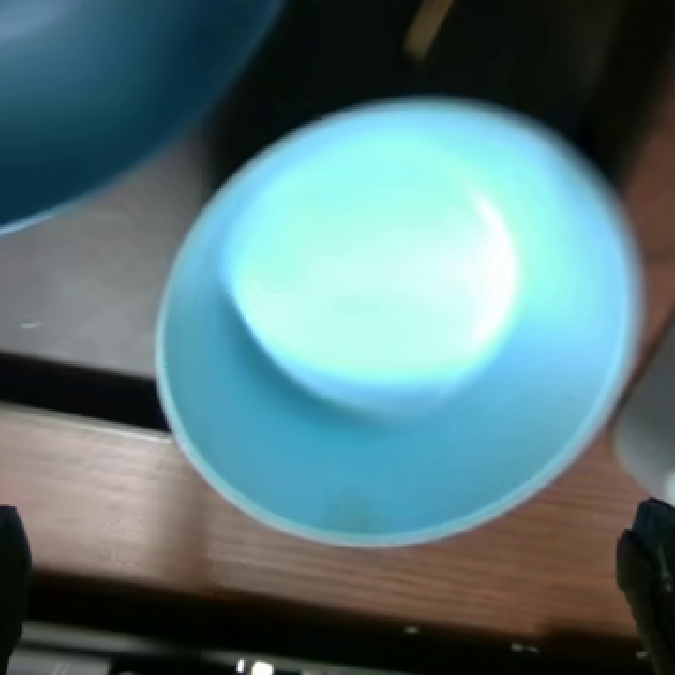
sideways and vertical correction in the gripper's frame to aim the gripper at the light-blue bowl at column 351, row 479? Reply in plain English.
The alignment correction needed for the light-blue bowl at column 351, row 479 in the gripper's own frame is 11 millimetres right and 46 millimetres down.
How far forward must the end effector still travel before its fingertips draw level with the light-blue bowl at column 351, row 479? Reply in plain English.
The forward distance from the fingertips along the gripper's pointing direction to the light-blue bowl at column 351, row 479 is 79 millimetres.
